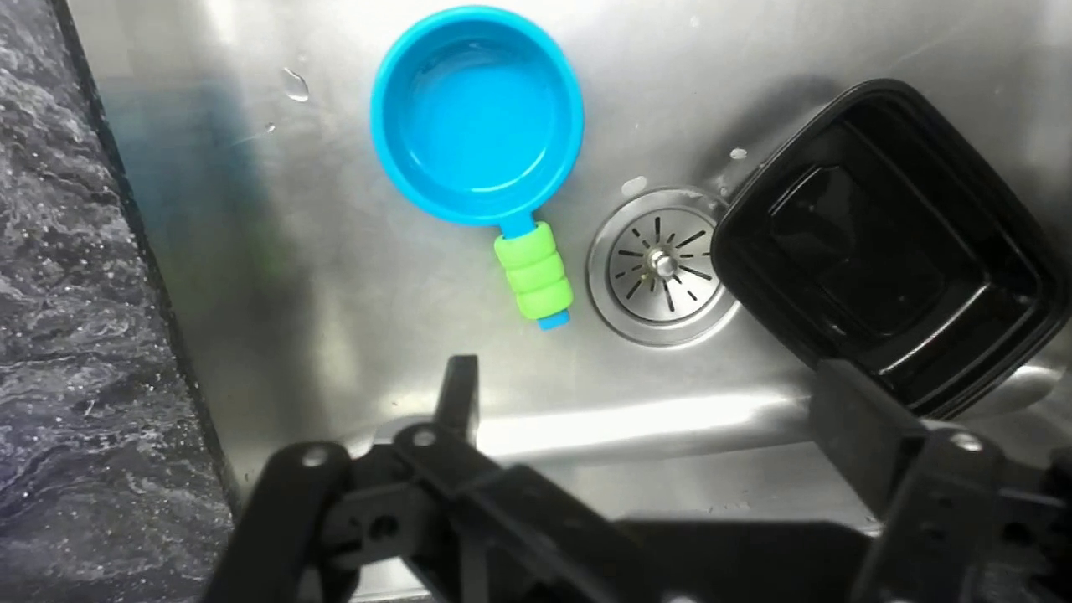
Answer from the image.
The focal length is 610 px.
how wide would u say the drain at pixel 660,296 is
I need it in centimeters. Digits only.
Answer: 8.4
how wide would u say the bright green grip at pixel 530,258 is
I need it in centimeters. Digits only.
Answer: 3.5
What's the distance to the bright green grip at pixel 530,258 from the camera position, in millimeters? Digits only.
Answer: 371
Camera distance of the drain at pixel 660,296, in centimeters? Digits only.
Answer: 42.8
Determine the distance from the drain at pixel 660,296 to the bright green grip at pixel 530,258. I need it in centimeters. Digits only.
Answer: 10.9
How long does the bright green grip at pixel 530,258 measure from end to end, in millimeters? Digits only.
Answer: 52
